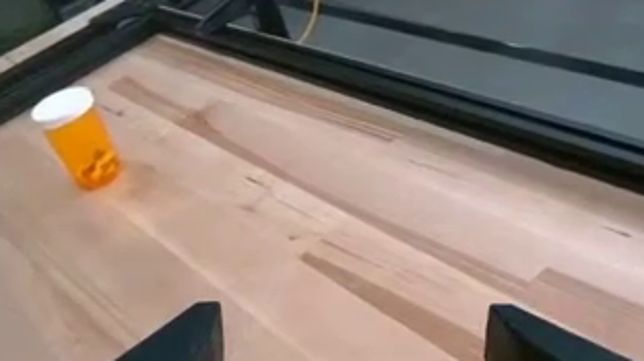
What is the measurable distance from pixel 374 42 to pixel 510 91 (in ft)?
2.16

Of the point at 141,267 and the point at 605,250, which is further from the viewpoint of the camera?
the point at 141,267

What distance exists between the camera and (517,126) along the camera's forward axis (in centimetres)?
41.4

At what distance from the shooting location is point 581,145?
15.11 inches

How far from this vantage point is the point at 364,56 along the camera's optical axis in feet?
8.17

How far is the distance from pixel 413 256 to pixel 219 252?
0.12m

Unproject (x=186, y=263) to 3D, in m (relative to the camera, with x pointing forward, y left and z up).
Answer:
(0.411, 0.084, -0.051)

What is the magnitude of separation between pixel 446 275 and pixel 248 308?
0.357 feet

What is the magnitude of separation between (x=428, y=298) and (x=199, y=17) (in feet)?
1.44

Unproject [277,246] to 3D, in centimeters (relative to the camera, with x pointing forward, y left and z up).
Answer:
(40.2, 2.7, -4.0)

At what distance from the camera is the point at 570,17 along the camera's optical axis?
2.36m

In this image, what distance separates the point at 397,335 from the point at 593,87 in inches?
73.18

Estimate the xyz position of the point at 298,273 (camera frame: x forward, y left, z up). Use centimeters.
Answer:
(37.8, 1.4, -5.3)

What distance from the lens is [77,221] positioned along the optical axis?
1.565 ft

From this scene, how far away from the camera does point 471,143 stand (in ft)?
1.43

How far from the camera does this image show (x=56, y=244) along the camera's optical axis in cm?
46.2

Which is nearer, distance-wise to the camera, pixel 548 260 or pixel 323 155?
pixel 548 260

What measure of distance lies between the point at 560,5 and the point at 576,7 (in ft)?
0.21

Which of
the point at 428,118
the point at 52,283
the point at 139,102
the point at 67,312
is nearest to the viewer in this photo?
the point at 67,312

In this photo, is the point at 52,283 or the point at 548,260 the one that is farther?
the point at 52,283

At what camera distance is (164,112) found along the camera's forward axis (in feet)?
1.89

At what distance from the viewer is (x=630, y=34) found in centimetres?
217.9

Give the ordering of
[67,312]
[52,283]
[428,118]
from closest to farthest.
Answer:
[67,312] < [52,283] < [428,118]
